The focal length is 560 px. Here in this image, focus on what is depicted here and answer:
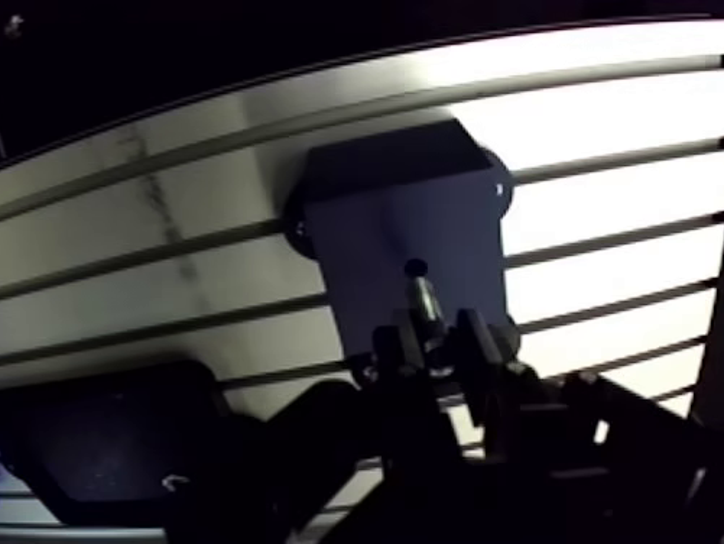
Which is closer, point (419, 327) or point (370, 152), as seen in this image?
point (419, 327)

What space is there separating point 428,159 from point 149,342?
208mm

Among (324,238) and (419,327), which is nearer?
(419,327)

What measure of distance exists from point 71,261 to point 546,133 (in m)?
0.270

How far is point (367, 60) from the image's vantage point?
247 mm

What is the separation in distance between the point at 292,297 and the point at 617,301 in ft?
0.675

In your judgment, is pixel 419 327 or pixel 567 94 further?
pixel 567 94

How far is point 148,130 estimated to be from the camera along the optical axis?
0.255 meters

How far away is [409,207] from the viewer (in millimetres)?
209

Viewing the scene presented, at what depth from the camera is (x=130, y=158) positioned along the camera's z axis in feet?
0.858

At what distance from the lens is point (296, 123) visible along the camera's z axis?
26.7cm

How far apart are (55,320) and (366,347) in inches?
8.10

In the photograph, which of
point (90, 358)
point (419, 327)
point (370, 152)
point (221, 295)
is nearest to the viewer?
point (419, 327)

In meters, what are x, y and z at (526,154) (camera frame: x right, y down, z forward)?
(0.085, -0.060, 0.272)

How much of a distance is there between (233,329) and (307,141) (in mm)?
123

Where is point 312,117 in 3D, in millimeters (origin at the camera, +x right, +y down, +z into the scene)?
(-24, -76, 266)

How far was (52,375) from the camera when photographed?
13.18 inches

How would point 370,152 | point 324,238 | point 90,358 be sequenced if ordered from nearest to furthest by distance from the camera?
point 324,238
point 370,152
point 90,358

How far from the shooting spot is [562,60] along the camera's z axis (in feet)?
0.813

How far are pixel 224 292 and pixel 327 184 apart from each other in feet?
0.380

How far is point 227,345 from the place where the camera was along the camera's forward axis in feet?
1.072

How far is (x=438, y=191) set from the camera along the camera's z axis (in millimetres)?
207

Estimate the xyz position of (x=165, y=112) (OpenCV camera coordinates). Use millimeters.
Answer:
(-95, -79, 252)
